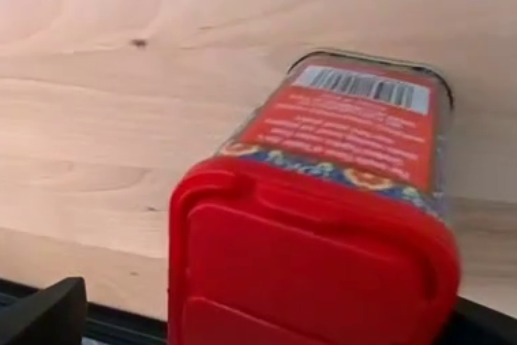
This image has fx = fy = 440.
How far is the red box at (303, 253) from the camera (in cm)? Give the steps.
Real size ~ 4.8 cm
Endpoints: (169, 252), (458, 255)
Size in the image = sqrt((458 - 169)**2 + (255 - 252)**2) = 289 px
Distance from the camera = focal length * real size / size in the image = 440 * 4.8 / 289 = 7.3 cm
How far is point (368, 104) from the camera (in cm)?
10.0
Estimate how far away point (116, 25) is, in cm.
15.6
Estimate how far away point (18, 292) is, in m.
0.29
